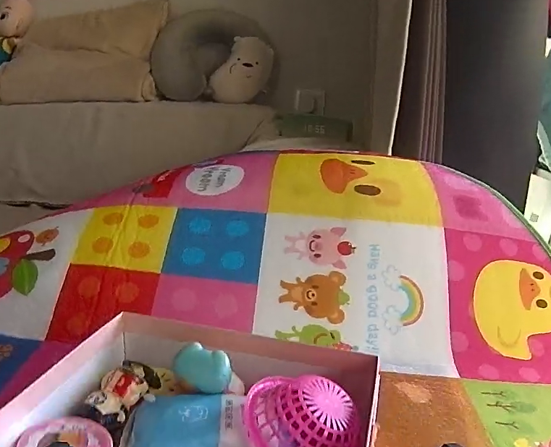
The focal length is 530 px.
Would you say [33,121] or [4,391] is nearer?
[4,391]

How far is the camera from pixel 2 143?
1308 mm

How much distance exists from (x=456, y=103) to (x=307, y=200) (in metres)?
0.538

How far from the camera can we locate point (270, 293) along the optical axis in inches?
20.89

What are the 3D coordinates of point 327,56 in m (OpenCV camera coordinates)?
(0.140, -0.450, 1.399)

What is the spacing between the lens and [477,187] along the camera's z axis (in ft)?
2.157

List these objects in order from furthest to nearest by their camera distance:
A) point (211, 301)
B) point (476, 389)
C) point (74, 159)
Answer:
point (74, 159) > point (211, 301) > point (476, 389)

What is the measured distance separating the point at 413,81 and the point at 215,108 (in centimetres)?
55.9

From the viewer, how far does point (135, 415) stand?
0.316m

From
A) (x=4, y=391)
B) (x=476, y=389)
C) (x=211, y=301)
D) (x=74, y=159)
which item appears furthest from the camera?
(x=74, y=159)

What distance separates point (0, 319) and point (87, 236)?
133 millimetres

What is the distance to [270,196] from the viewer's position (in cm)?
61.9

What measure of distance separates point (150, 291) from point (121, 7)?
115.0 centimetres

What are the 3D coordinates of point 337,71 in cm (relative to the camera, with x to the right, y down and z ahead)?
(16.6, -40.9, 140.3)

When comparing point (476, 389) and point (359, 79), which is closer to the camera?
point (476, 389)

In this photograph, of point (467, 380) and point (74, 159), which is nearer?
point (467, 380)

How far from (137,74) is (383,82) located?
682mm

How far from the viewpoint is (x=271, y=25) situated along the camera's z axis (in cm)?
140.0

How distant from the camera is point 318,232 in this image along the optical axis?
1.906 ft

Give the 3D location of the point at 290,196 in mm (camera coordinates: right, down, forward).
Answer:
(17, -31, 620)

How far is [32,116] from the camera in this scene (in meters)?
1.296

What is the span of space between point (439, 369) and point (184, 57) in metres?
1.070

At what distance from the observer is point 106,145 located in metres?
1.277
